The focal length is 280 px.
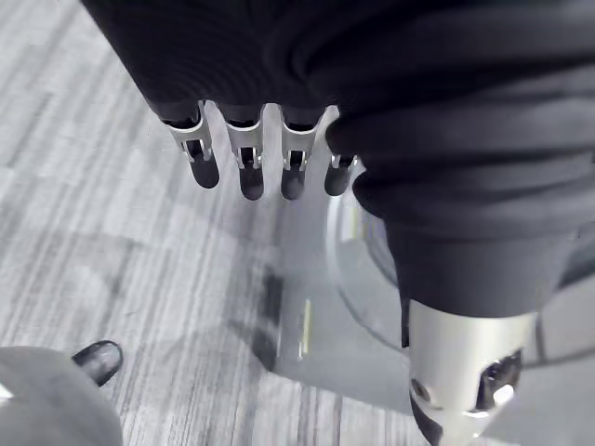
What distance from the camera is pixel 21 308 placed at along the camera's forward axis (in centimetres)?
43.6

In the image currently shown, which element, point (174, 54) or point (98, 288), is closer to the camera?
point (174, 54)

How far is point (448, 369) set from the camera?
69 mm

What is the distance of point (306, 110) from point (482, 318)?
0.077 meters

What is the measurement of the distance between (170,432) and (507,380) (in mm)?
576

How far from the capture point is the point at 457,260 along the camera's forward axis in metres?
0.060

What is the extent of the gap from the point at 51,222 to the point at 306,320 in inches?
19.16

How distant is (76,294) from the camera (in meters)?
0.470

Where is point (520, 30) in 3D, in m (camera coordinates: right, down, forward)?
(0.030, -0.028, 0.039)

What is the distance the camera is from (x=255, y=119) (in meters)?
0.131

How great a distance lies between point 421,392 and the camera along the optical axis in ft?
0.261

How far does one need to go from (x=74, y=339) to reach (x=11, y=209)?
24.0 centimetres

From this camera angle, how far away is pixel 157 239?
1.779ft

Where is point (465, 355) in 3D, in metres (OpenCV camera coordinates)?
(0.037, 0.029, 0.065)

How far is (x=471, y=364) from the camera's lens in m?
0.065

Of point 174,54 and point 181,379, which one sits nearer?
point 174,54

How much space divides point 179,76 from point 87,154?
0.594 m

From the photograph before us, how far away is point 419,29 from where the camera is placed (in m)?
0.044

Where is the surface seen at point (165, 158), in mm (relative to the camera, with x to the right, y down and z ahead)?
(-289, -153, 586)

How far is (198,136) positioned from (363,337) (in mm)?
329

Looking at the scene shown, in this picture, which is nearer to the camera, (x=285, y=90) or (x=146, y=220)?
(x=285, y=90)
